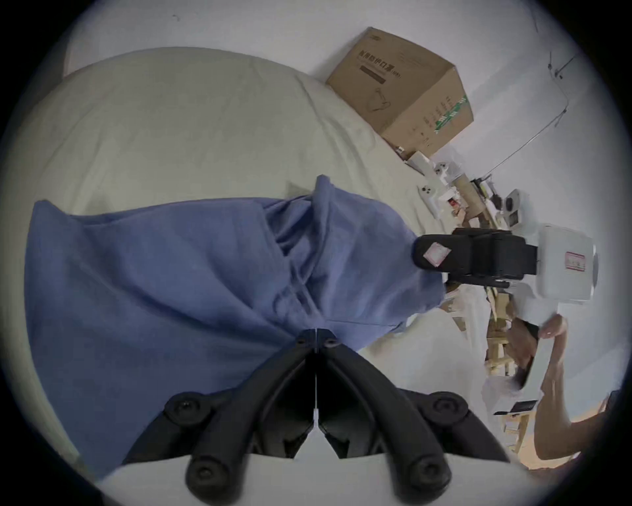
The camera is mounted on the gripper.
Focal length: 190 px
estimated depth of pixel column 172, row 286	0.096 m
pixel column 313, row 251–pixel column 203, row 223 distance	0.090 m
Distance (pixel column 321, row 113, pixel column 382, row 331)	0.510 m
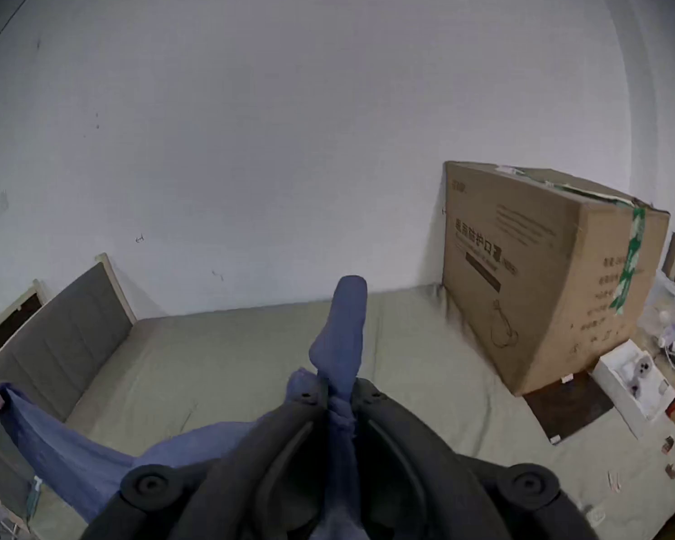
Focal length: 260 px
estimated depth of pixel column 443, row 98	0.715 m
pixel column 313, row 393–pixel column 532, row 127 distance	1.184 m
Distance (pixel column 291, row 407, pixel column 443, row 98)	0.979 m
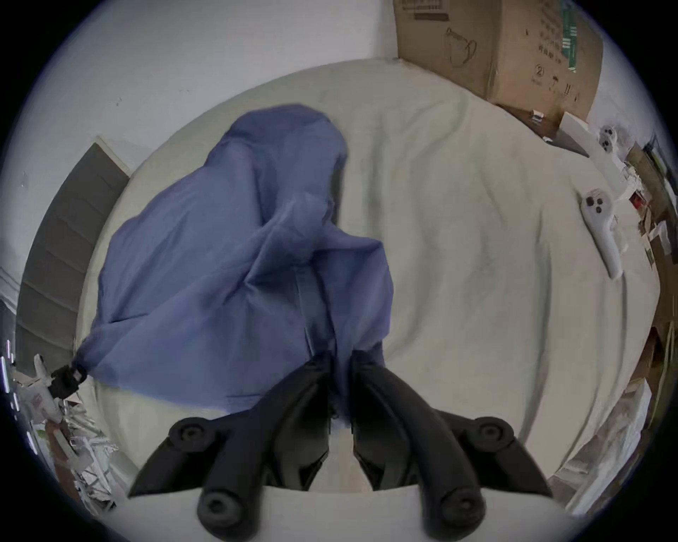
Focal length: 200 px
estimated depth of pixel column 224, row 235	0.196 m
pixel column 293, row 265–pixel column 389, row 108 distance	0.295 m
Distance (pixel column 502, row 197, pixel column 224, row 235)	0.301 m
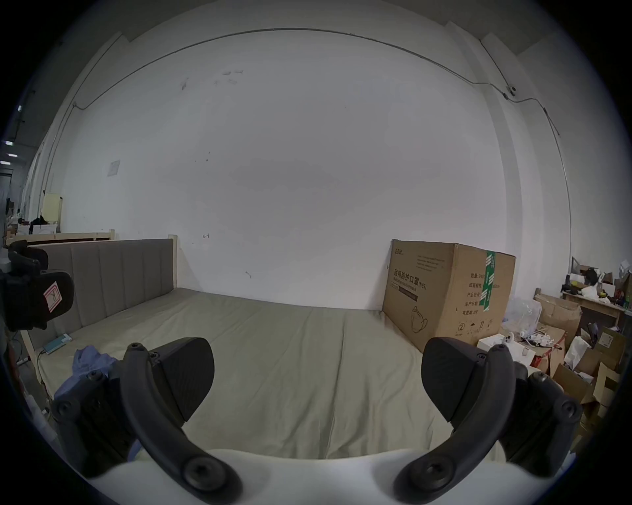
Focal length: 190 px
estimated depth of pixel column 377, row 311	1.167 m
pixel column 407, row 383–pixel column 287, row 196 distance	1.137 m
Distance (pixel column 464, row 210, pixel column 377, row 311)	1.061 m
